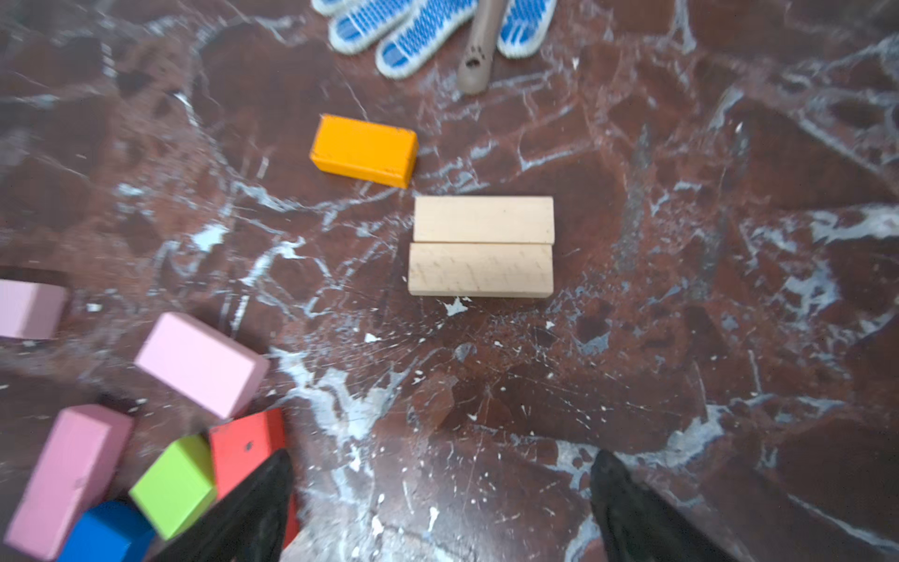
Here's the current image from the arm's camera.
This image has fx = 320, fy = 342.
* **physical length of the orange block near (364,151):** 0.06 meters
